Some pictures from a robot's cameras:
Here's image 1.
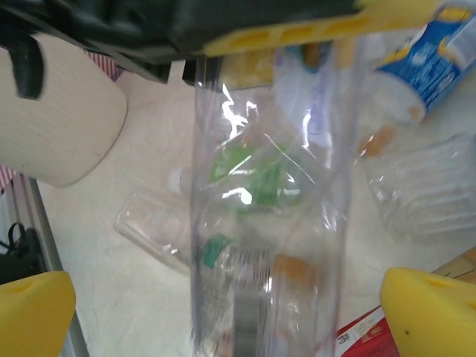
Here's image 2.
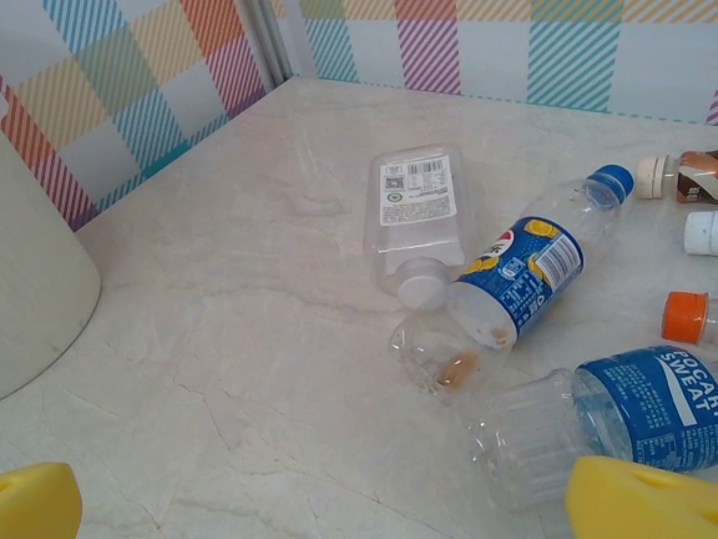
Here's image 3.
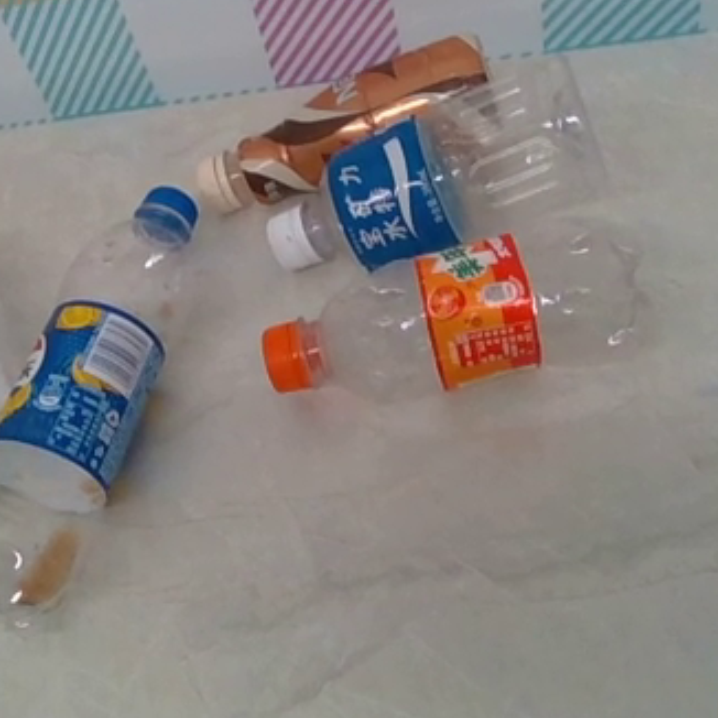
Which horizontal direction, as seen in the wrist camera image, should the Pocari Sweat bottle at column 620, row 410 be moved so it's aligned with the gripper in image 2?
left
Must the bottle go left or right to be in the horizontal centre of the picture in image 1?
left
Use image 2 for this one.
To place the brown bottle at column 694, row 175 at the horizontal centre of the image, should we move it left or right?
left
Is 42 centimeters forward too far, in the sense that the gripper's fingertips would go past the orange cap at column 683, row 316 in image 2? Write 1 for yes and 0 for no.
1
